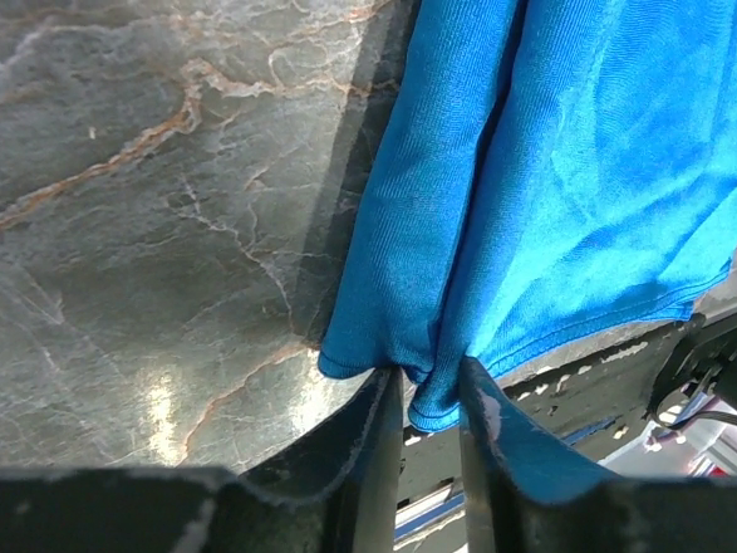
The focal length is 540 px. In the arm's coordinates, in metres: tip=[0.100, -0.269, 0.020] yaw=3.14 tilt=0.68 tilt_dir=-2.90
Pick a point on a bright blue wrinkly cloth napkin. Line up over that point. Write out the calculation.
Bright blue wrinkly cloth napkin: at (602, 120)
Where the gripper would land: (428, 371)
Error right in the picture ≈ 0.068 m
Error up in the picture ≈ 0.050 m
Picture right, in the arm's axes = (cos(yaw), sin(yaw)) = (cos(3.14), sin(3.14)) = (-1.000, 0.002)
Picture up, in the arm's axes = (-sin(yaw), cos(yaw)) = (-0.002, -1.000)
Move = error right · picture right + error up · picture up = 0.068 · (-1.000, 0.002) + 0.050 · (-0.002, -1.000) = (-0.068, -0.050) m
New position = tip + move = (0.100, -0.269) + (-0.068, -0.050) = (0.032, -0.319) m
Length of the move = √((-0.068)² + (-0.050)²) = 0.084 m
Lined up before the move (within 0.02 m)? 0.084 ≥ 0.02, so no
